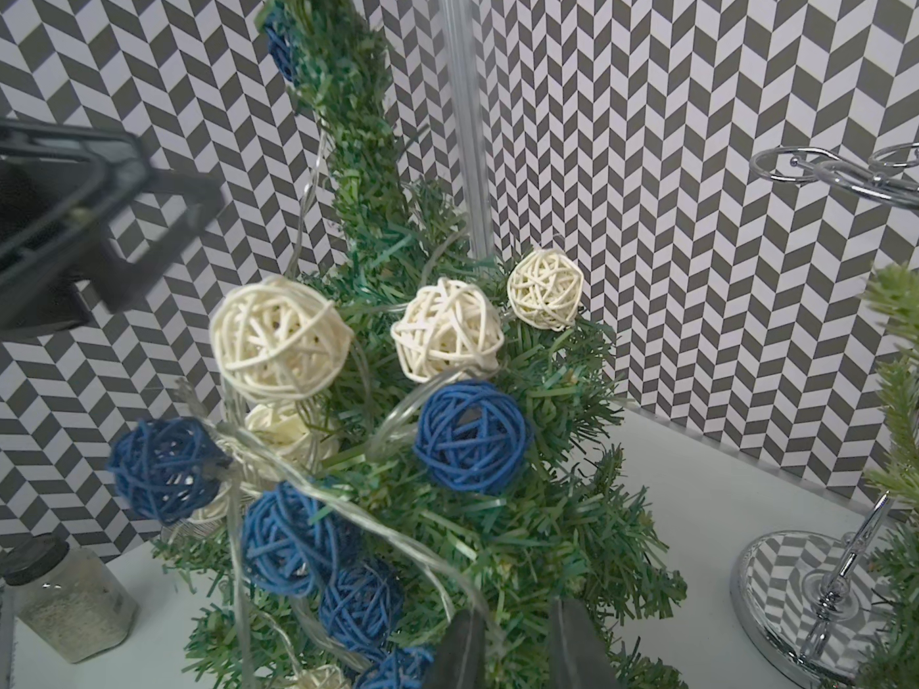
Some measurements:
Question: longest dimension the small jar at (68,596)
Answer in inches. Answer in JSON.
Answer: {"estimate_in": 4.8}

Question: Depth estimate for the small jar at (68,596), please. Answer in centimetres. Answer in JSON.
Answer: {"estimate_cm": 40.2}

